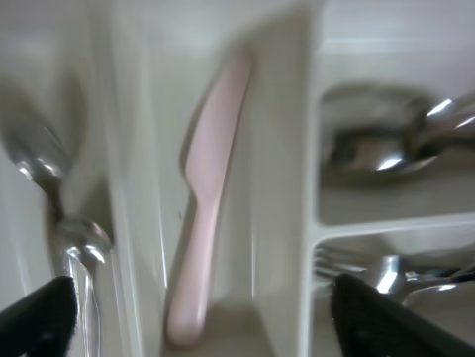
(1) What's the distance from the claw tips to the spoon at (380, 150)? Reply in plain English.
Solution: The gap between the jaw tips and the spoon at (380, 150) is about 134 millimeters.
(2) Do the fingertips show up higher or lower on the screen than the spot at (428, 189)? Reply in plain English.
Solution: The fingertips are lower in the picture.
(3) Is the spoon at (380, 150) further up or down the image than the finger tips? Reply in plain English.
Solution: In the image, the spoon at (380, 150) appears further up.
